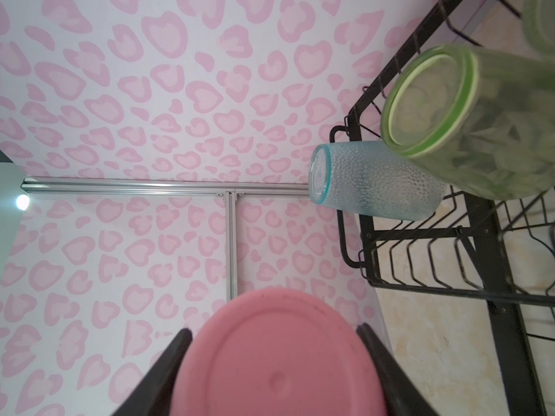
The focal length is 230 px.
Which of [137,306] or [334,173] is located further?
[137,306]

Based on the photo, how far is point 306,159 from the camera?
2.295ft

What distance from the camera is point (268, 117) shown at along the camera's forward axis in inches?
22.03

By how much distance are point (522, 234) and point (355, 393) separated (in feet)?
1.373

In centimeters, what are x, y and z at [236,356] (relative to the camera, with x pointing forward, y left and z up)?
(6.7, 1.2, -4.0)

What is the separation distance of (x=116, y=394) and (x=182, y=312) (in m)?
0.193

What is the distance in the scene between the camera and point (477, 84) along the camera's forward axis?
0.402ft

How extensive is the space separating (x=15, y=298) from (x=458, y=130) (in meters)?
0.856

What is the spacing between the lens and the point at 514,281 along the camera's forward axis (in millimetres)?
342

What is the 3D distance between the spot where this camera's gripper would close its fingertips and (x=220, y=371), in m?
0.033

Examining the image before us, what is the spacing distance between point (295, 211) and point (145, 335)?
53.0 centimetres

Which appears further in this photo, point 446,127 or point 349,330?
point 446,127

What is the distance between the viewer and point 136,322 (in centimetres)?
55.9

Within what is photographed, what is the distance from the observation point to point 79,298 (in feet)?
1.820

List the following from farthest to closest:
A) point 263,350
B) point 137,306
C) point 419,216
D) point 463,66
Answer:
1. point 137,306
2. point 419,216
3. point 463,66
4. point 263,350

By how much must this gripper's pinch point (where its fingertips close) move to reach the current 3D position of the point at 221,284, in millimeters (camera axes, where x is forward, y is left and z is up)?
(546, 153, -148)

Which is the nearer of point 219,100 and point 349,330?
point 349,330

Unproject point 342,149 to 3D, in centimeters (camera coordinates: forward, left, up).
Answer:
(22.2, -6.1, 5.2)

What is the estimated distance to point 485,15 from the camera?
15.51 inches

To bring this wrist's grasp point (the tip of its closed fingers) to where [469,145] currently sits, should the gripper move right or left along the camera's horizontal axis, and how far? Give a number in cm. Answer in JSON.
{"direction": "right", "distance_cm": 11.1}

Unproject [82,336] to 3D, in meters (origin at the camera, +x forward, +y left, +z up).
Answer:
(0.524, 0.455, -0.280)

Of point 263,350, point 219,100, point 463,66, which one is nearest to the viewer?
point 263,350

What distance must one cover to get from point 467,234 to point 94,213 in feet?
2.754

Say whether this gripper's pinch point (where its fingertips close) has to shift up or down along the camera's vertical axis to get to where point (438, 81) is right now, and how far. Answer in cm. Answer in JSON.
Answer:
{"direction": "up", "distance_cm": 11.9}

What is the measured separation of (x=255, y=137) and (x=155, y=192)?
353mm

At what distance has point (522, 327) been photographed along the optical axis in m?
0.309

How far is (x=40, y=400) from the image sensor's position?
464mm
